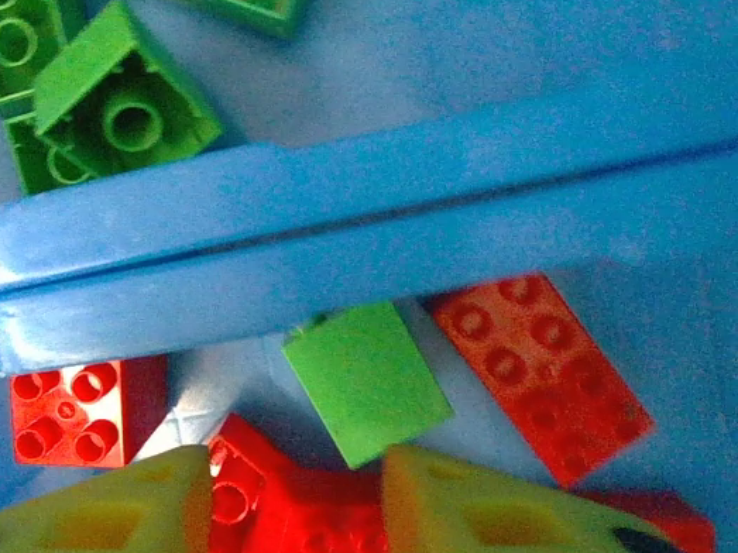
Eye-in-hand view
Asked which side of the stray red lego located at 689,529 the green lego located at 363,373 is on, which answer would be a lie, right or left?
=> right
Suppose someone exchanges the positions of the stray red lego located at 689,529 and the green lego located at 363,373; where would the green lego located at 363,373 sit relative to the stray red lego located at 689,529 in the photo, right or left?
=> right
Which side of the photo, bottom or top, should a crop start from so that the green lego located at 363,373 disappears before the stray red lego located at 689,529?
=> top
